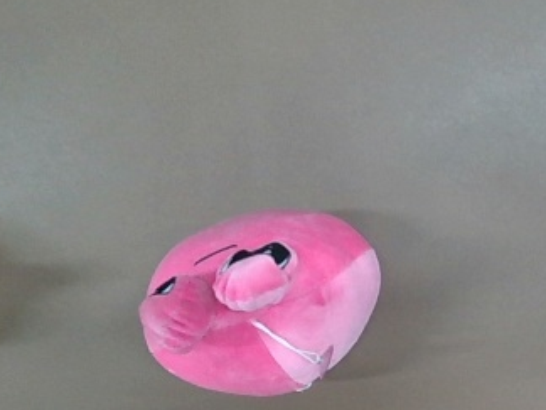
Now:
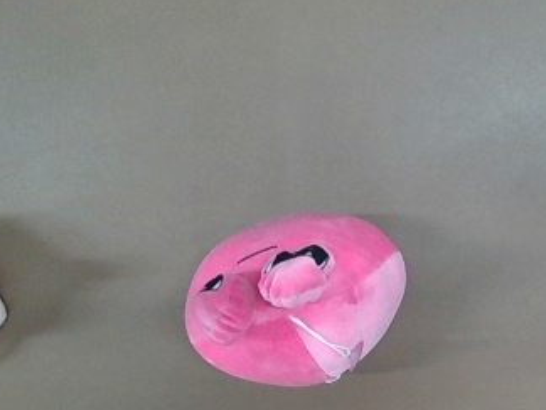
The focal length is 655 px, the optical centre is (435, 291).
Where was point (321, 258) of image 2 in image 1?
[281, 257]
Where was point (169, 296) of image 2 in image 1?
[131, 302]
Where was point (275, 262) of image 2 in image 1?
[231, 262]
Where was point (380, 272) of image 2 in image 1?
[350, 271]
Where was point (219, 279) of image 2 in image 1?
[172, 281]
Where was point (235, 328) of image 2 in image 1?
[187, 334]
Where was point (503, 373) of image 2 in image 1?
[488, 376]
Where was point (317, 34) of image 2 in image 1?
[281, 19]
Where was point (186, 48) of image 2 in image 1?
[141, 36]
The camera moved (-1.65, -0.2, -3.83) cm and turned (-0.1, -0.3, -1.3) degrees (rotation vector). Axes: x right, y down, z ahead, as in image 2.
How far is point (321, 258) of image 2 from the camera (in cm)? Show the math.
Match in image 1: (281, 257)
Lens distortion: small
Corrected for the turn = (281, 257) rotated by (0.1, 0.3, 1.3) degrees = (285, 252)
Disparity in x = 285 - 321 = -36 px
Pixels from centre = 285 - 435 = -150 px
Depth = (focal length * move right - pixels from centre * move ahead) / disparity = (655 * (-1.65) - (-150) * (-3.83)) / (-36) = (-1080.75 - 574.5) / (-36) = -1655.25 / (-36) = 46.0 cm
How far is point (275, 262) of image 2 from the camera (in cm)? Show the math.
Match in image 1: (231, 262)
Lens distortion: small
Corrected for the turn = (231, 262) rotated by (0.1, 0.3, 1.3) degrees = (235, 256)
Disparity in x = 235 - 275 = -40 px
Pixels from centre = 235 - 435 = -200 px
Depth = (focal length * move right - pixels from centre * move ahead) / disparity = (655 * (-1.65) - (-200) * (-3.83)) / (-40) = (-1080.75 - 766) / (-40) = -1846.75 / (-40) = 46.2 cm
